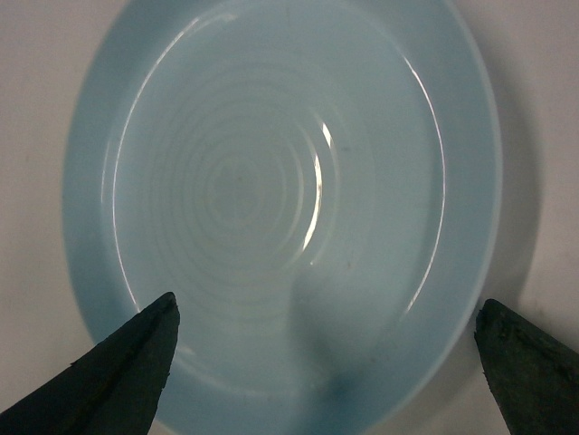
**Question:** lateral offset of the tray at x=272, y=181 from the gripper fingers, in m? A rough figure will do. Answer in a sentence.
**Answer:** To line the gripper up with the tray at x=272, y=181, it needs to move 0.02 meters to the left.

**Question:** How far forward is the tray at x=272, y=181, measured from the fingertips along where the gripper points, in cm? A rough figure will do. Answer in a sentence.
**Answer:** Along the tool axis, the tray at x=272, y=181 sits beyond the tool tip by 5 centimeters.

